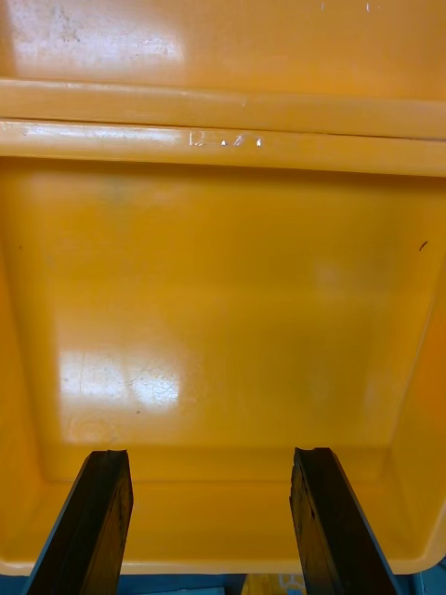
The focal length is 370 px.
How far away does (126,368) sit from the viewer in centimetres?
27.4

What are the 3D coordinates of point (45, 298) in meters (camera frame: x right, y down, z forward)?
(-0.117, 0.007, 0.251)

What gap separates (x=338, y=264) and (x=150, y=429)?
196 mm

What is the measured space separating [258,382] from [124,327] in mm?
111

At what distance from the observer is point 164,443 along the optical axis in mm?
303

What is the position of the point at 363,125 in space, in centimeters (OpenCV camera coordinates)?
(6.5, -7.0, 15.6)

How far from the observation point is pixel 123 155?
0.159 metres

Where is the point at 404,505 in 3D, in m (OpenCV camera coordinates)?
(0.158, 0.180, 0.300)

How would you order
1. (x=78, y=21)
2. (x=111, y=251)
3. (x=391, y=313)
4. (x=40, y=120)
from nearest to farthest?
(x=40, y=120) → (x=78, y=21) → (x=111, y=251) → (x=391, y=313)

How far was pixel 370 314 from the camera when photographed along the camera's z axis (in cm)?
26.4

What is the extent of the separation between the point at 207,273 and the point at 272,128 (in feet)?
0.369

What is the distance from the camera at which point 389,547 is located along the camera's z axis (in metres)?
0.286

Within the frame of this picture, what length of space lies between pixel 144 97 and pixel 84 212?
10.0cm

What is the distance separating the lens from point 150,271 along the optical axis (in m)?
0.246

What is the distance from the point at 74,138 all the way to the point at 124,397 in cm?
19.7

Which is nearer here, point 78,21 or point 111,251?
point 78,21

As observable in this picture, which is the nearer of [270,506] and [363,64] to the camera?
[363,64]

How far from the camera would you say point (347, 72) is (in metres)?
0.205

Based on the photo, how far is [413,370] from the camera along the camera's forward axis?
0.930 ft

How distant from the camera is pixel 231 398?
28.8 cm

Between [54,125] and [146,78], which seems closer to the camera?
[54,125]

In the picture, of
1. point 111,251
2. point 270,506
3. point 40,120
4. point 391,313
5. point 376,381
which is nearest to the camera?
point 40,120

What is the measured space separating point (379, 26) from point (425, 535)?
0.353 m
